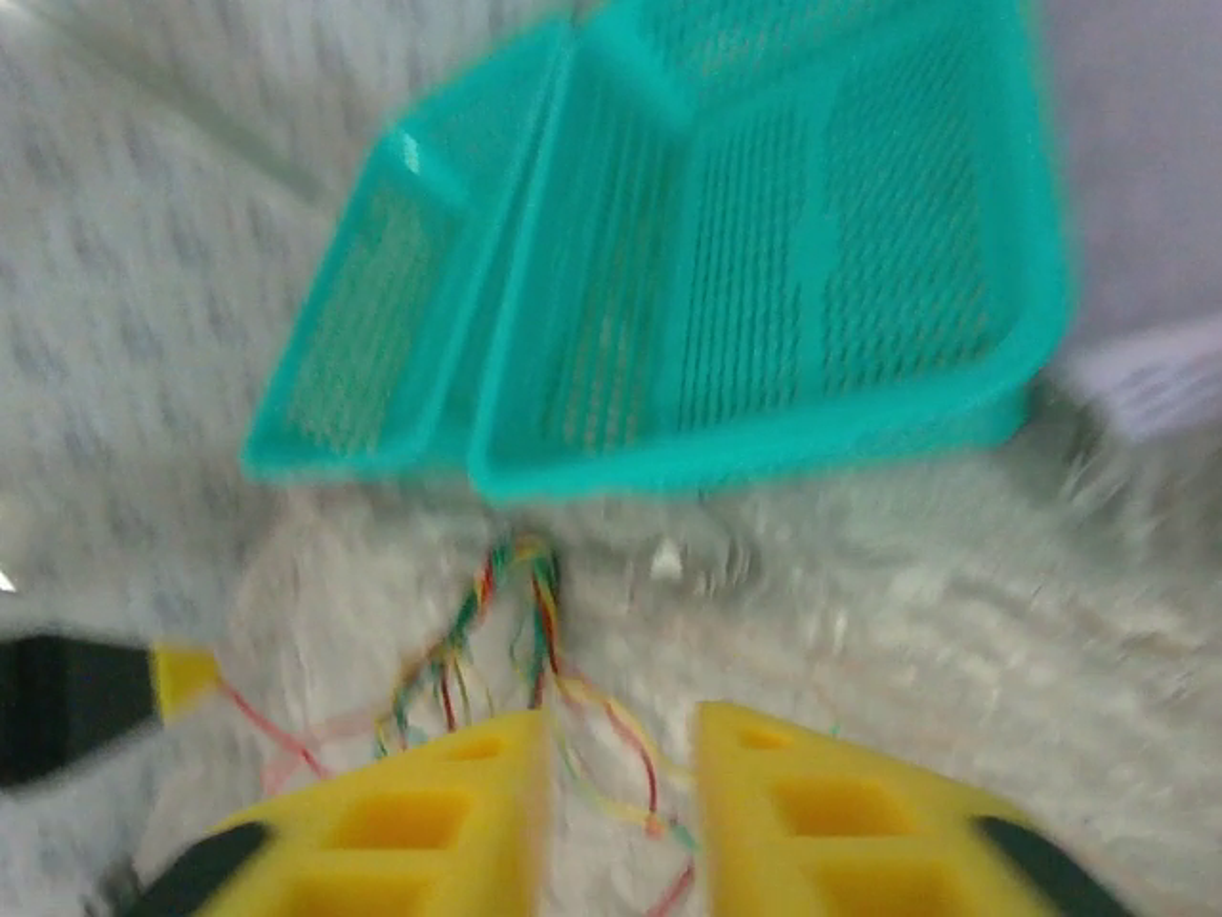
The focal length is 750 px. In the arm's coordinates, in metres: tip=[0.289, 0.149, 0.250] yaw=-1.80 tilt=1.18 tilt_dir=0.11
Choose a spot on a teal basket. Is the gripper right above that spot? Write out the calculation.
Teal basket: pixel (791, 256)
Spot straight below the gripper: (1073, 884)
Error right in the image ≈ -0.036 m
Error up in the image ≈ 0.314 m
Image right, in the arm's axes = (cos(yaw), sin(yaw)) = (cos(-1.80), sin(-1.80)) = (-0.227, -0.974)
Image up, in the arm's axes = (-sin(yaw), cos(yaw)) = (0.974, -0.227)
Move = error right × image right + error up × image up = -0.036 × (-0.227, -0.974) + 0.314 × (0.974, -0.227) = (0.314, -0.036) m
New position = tip + move = (0.289, 0.149) + (0.314, -0.036) = (0.603, 0.113) m
Distance to move = √(0.314² + (-0.036)²) = 0.316 m
Lined up (within 0.02 m)? 0.316 ≥ 0.02, so no
